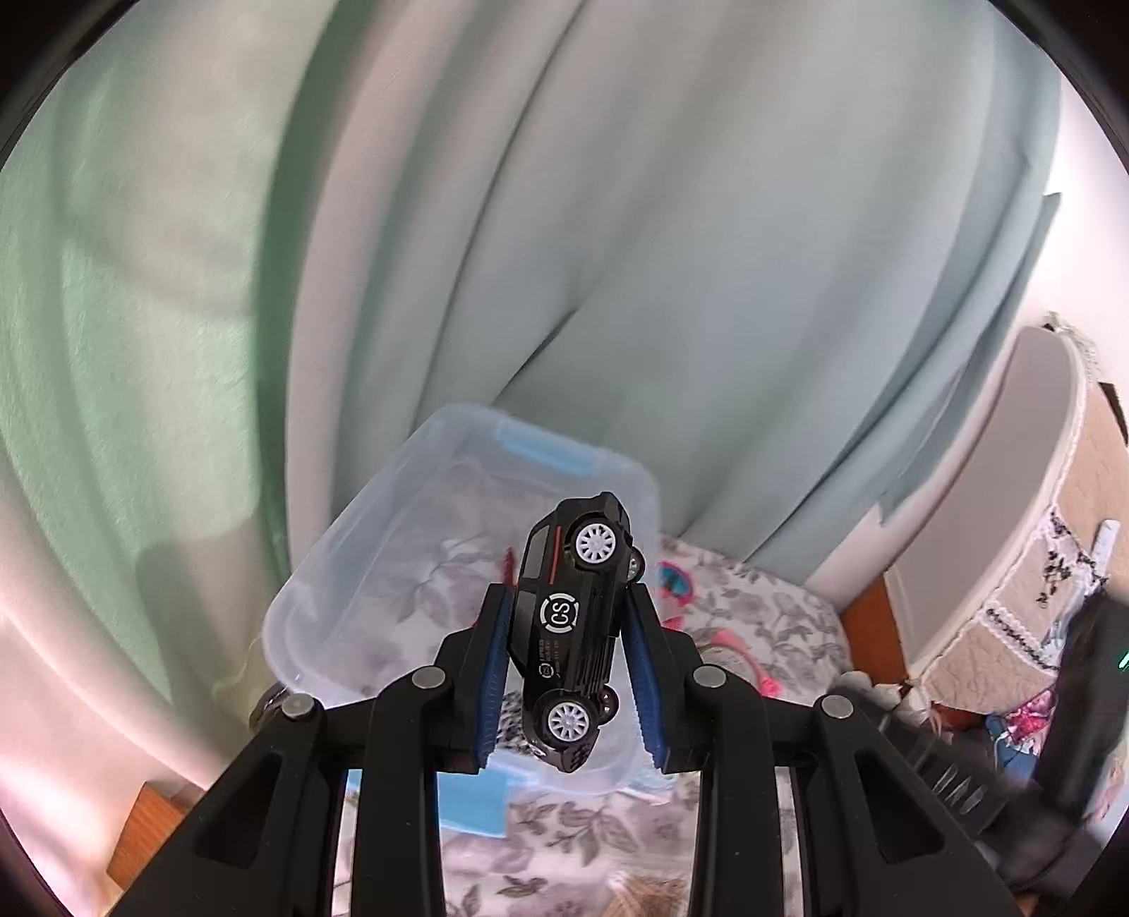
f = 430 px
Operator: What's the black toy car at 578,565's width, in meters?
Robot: approx. 0.026 m
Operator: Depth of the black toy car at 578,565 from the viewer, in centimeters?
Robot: approx. 10.5 cm
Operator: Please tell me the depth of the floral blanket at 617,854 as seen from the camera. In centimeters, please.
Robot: approx. 24.9 cm
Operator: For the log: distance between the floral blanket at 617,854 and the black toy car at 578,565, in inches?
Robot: approx. 12.3 in
